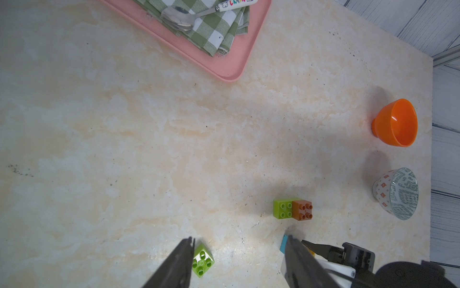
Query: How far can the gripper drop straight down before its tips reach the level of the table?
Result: 19.2 centimetres
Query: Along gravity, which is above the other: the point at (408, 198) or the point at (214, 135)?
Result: the point at (408, 198)
